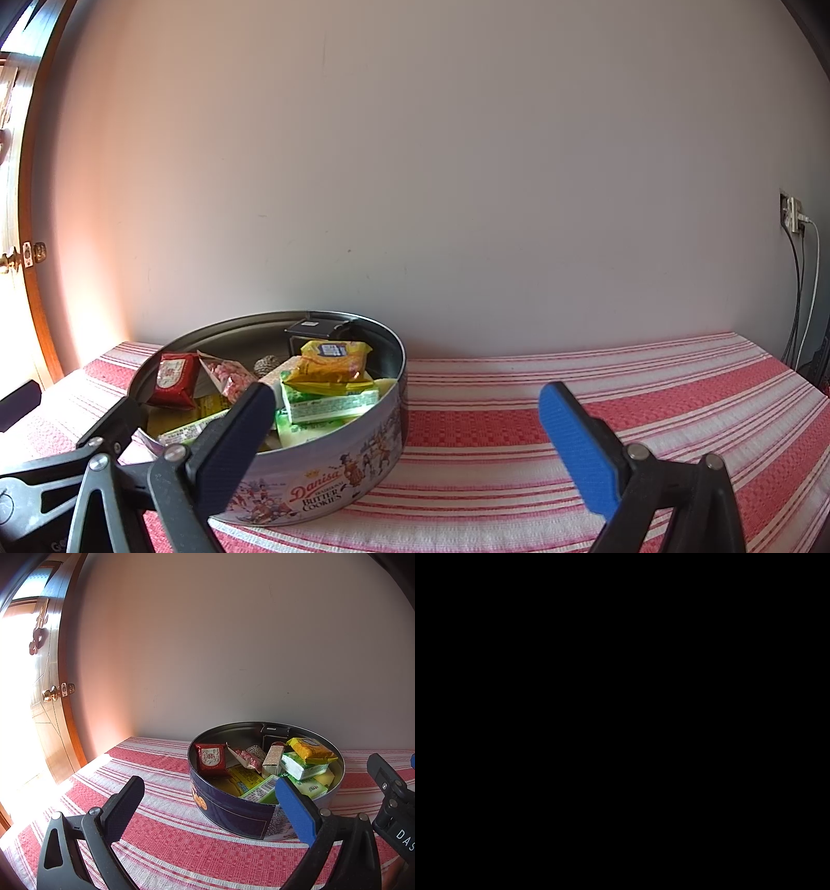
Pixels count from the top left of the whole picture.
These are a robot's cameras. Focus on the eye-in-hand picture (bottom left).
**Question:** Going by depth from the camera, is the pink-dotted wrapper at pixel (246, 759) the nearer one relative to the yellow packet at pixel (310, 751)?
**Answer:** no

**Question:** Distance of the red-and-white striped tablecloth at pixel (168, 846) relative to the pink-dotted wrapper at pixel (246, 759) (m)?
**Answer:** I'd say 0.155 meters.

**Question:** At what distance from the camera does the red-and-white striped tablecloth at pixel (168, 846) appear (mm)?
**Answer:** Maybe 142 millimeters.

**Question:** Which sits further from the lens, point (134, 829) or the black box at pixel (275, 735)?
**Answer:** My answer is the black box at pixel (275, 735).

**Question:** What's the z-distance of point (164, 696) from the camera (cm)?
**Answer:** Somewhere near 38.7 centimeters.

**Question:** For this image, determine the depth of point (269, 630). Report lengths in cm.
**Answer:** Close to 26.3 centimeters.

